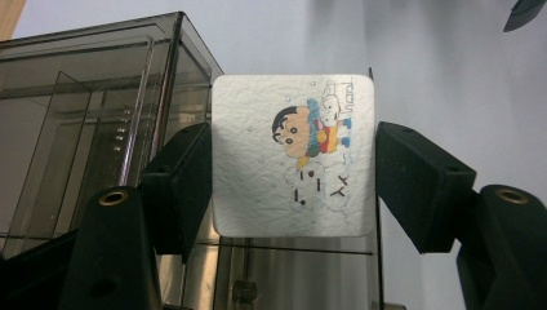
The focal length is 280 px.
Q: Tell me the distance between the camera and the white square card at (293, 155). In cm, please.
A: roughly 9.6cm
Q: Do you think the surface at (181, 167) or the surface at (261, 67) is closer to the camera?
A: the surface at (181, 167)
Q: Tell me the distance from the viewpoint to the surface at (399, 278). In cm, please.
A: roughly 15.3cm
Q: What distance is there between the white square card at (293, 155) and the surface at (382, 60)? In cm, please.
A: roughly 13.7cm
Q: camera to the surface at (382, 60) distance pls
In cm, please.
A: roughly 19.4cm
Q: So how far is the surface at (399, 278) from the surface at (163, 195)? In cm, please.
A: roughly 14.0cm
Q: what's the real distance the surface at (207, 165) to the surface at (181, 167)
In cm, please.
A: roughly 2.0cm
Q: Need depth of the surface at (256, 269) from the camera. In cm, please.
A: roughly 17.0cm
